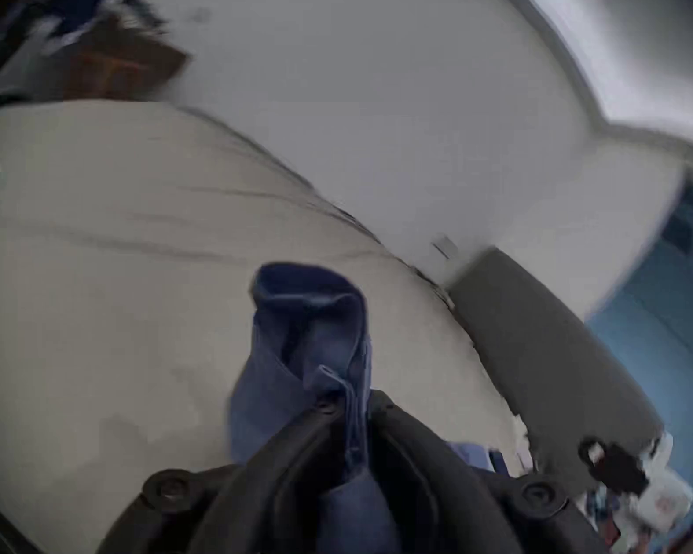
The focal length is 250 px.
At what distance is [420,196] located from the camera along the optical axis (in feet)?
4.455

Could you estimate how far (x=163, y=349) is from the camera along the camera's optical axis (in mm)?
222

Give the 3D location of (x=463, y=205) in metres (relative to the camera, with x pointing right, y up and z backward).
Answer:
(0.711, 0.446, -1.378)

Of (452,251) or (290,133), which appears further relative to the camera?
(452,251)

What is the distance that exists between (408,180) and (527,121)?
0.900 m

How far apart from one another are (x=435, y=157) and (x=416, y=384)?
1216 mm

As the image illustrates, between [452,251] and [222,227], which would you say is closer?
[222,227]

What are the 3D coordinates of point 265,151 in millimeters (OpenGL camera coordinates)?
(-440, 682, -1207)

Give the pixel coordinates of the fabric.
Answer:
(301, 336)

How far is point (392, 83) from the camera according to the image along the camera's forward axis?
1042 mm

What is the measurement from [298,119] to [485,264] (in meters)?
1.394

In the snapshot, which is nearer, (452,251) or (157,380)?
(157,380)

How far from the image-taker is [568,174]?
1214mm

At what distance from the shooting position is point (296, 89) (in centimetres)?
105.2

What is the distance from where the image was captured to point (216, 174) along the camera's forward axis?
24.74 inches

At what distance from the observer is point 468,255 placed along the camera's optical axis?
5.070ft

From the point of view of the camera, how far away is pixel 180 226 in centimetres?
37.9

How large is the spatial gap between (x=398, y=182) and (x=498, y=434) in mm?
1275
